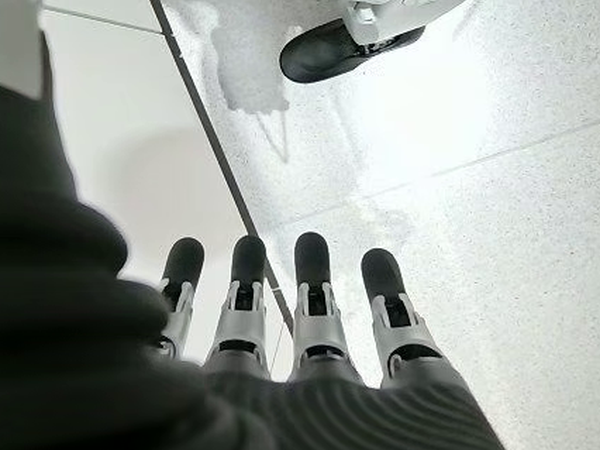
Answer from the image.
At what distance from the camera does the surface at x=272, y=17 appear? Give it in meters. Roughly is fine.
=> ~0.50 m
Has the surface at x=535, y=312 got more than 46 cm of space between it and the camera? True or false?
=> True
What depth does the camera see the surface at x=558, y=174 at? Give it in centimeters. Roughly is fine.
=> ~54 cm
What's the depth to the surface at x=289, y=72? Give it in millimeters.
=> ~508 mm
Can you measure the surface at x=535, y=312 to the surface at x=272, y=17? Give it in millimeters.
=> ~484 mm
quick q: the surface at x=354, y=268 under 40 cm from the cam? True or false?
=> False
